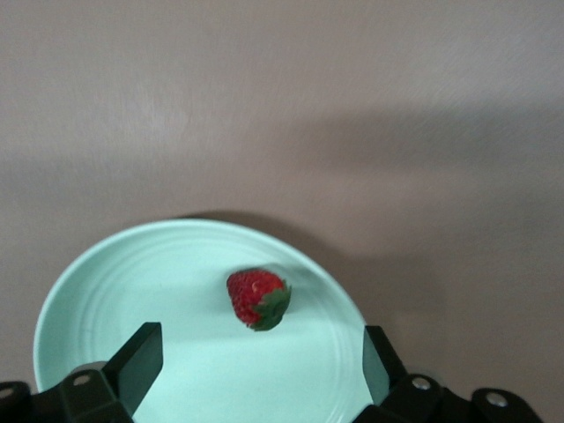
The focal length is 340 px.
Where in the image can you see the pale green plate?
(132, 273)

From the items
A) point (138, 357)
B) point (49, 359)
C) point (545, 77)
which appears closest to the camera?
point (138, 357)

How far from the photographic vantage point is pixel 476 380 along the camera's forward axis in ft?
0.704

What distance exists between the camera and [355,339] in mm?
191

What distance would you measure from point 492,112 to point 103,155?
212 millimetres

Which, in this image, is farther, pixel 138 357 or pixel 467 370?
pixel 467 370

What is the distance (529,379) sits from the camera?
21.2 cm

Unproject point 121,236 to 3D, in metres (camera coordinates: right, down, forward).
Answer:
(-0.086, 0.011, 0.179)

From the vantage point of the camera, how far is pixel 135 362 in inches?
4.84

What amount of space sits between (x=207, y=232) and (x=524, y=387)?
0.720 feet

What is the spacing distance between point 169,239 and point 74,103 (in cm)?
9.0

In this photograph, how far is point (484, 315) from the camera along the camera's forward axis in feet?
0.669

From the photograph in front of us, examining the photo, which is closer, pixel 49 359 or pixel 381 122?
pixel 381 122

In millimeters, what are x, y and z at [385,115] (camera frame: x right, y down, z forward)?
(53, -52, 179)

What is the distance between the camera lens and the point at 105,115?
186 mm

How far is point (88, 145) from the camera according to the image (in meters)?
0.191

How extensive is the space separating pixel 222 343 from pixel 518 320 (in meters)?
0.180

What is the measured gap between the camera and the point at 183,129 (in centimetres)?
18.6
